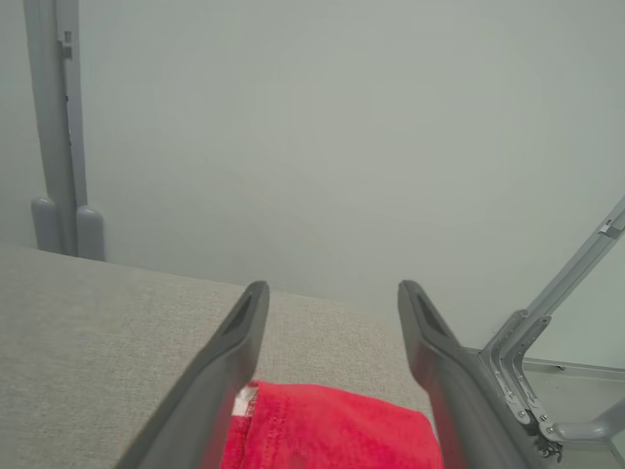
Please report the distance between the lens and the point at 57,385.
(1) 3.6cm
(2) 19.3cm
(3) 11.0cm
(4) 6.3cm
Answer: 2
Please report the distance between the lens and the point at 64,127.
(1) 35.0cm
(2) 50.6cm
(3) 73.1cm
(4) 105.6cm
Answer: 2
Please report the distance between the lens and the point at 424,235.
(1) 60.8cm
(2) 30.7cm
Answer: 1
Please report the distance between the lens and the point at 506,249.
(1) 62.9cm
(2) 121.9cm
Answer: 1
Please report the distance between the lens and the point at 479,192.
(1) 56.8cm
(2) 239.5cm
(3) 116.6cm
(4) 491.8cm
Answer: 1
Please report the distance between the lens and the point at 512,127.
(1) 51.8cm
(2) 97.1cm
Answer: 1
